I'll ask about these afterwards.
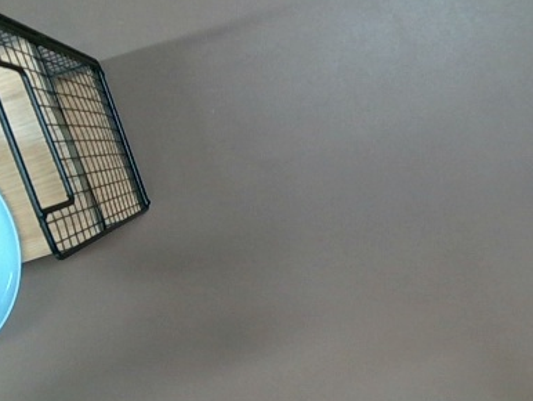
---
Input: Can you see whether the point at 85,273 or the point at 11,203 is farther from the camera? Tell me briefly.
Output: The point at 85,273 sits farther back.
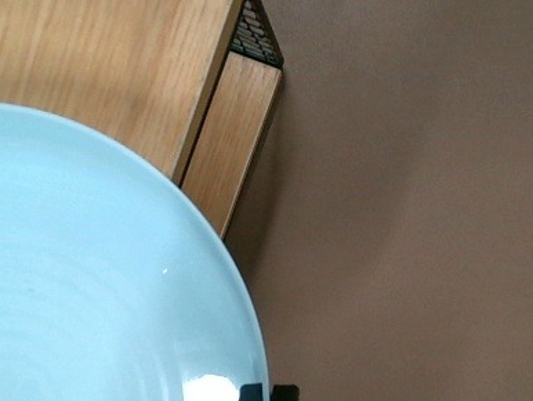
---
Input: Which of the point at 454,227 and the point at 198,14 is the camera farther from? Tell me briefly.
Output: I'd go with the point at 454,227.
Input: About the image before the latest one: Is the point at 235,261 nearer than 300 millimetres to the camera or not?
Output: no
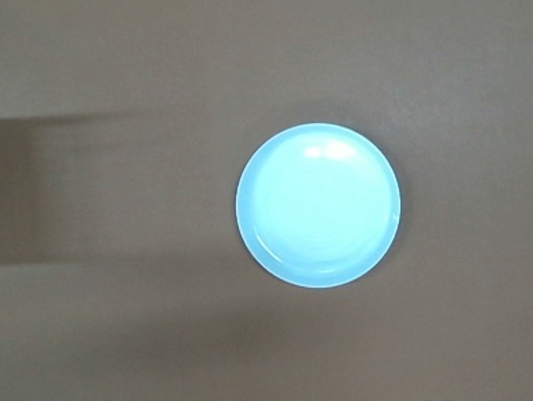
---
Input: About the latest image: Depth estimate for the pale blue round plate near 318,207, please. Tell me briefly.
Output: Estimated at 608 millimetres.
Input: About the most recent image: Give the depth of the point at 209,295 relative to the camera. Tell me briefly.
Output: Somewhere near 632 millimetres.
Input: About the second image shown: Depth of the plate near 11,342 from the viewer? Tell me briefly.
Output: The camera is 175 millimetres from the plate near 11,342.
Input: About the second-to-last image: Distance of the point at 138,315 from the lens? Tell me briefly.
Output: It's about 169 millimetres away.
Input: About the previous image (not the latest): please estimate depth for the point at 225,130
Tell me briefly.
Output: 302 millimetres or so.
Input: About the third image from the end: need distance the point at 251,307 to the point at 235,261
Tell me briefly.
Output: About 55 millimetres, straight-line.
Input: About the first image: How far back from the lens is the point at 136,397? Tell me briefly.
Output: I'd say 598 millimetres.
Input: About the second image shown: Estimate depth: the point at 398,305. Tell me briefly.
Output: Maybe 320 millimetres.
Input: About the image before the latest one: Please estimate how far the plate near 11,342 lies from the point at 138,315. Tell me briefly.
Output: Somewhere around 43 millimetres.
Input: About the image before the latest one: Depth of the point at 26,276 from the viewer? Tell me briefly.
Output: Its depth is about 172 millimetres.
